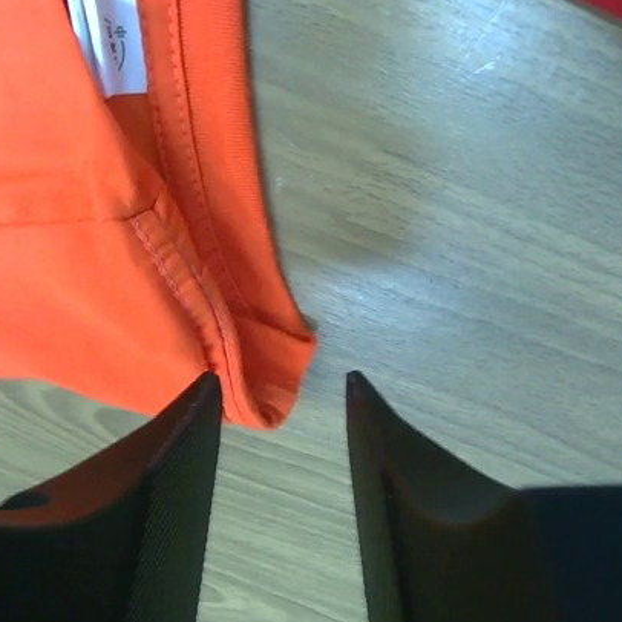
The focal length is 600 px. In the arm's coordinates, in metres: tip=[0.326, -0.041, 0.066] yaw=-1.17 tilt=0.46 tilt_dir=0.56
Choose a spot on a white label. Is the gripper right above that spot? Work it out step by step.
White label: at (104, 17)
Spot straight below the gripper: (296, 303)
Error right in the picture: about -0.046 m
Error up in the picture: about 0.084 m
Picture right, in the arm's axes = (cos(yaw), sin(yaw)) = (cos(-1.17), sin(-1.17)) = (0.390, -0.921)
Picture up, in the arm's axes = (-sin(yaw), cos(yaw)) = (0.921, 0.390)
Move = error right * picture right + error up * picture up = -0.046 * (0.390, -0.921) + 0.084 * (0.921, 0.390) = (0.059, 0.075) m
Goal = tip + move = (0.326, -0.041) + (0.059, 0.075) = (0.385, 0.034) m
Distance to move = sqrt(0.059^2 + 0.075^2) = 0.095 m
Lined up (within 0.02 m)? 0.095 >= 0.02, so no
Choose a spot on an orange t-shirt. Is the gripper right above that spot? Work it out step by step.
Orange t-shirt: at (16, 224)
Spot straight below the gripper: (296, 303)
Error right in the picture: about -0.082 m
Error up in the picture: about 0.028 m
Picture right, in the arm's axes = (cos(yaw), sin(yaw)) = (cos(-1.17), sin(-1.17)) = (0.390, -0.921)
Picture up, in the arm's axes = (-sin(yaw), cos(yaw)) = (0.921, 0.390)
Move = error right * picture right + error up * picture up = -0.082 * (0.390, -0.921) + 0.028 * (0.921, 0.390) = (-0.006, 0.086) m
Goal = tip + move = (0.326, -0.041) + (-0.006, 0.086) = (0.320, 0.045) m
Distance to move = sqrt((-0.006)^2 + 0.086^2) = 0.086 m
Lined up (within 0.02 m)? 0.086 >= 0.02, so no
